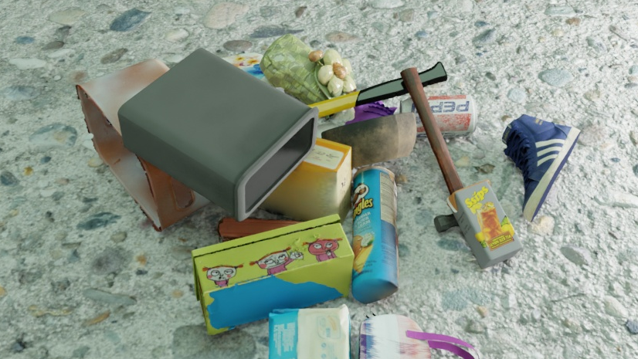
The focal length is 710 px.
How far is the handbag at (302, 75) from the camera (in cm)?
136.4
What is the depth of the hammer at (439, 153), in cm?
122.5
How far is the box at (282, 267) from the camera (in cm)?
102.8
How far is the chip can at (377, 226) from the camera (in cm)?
112.3
